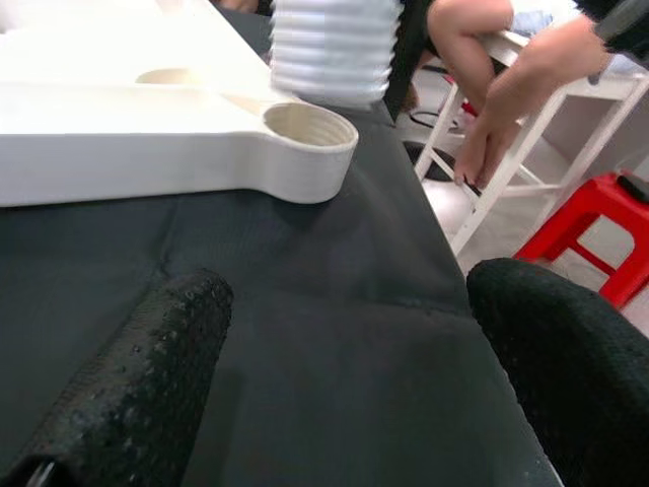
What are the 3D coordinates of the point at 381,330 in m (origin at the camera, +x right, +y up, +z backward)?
(0.023, -0.039, -0.185)

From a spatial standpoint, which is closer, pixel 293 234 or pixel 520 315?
pixel 520 315

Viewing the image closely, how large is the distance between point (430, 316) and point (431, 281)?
26 mm

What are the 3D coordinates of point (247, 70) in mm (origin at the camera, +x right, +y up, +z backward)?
(-59, 124, -298)

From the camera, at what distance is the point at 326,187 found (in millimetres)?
233

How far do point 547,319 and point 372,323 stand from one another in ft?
0.381

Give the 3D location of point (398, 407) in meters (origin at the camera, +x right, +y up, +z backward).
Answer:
(0.026, -0.063, -0.157)

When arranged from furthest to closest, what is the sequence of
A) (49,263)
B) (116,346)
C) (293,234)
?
1. (293,234)
2. (49,263)
3. (116,346)

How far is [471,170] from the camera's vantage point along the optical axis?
1.094m

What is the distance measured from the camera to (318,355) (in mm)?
166

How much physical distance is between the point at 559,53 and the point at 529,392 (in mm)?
917

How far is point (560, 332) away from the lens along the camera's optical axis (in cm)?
7.1

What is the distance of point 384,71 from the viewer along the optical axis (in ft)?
0.793

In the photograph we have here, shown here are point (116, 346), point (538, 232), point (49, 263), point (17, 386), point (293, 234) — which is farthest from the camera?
point (538, 232)

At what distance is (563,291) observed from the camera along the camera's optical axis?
76mm

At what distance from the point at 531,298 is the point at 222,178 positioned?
17.6 cm

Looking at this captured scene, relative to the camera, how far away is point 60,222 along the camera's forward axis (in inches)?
7.24

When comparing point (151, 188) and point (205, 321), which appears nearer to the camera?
point (205, 321)

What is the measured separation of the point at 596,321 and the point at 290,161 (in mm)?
168

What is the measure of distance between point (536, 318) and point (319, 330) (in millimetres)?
110

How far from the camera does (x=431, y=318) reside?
199mm

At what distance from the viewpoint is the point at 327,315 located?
0.602ft

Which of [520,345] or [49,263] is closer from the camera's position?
[520,345]
